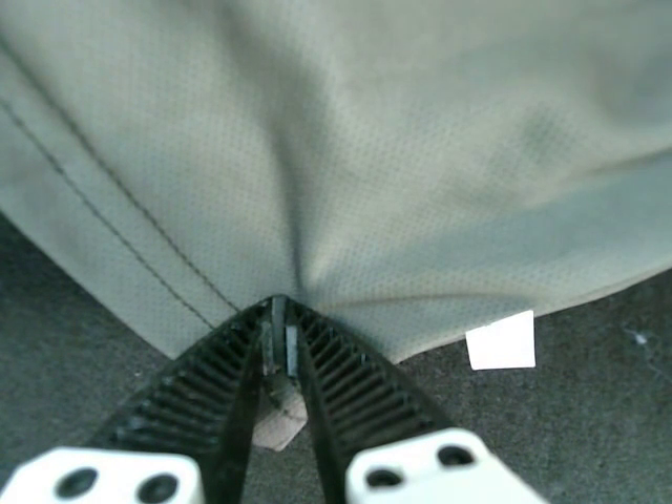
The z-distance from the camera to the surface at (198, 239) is 14 centimetres.
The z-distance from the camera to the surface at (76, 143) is 13 centimetres.
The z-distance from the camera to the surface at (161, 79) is 12 centimetres.
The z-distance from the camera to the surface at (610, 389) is 14 centimetres.
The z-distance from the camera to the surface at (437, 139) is 13 centimetres.
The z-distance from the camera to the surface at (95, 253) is 13 centimetres.
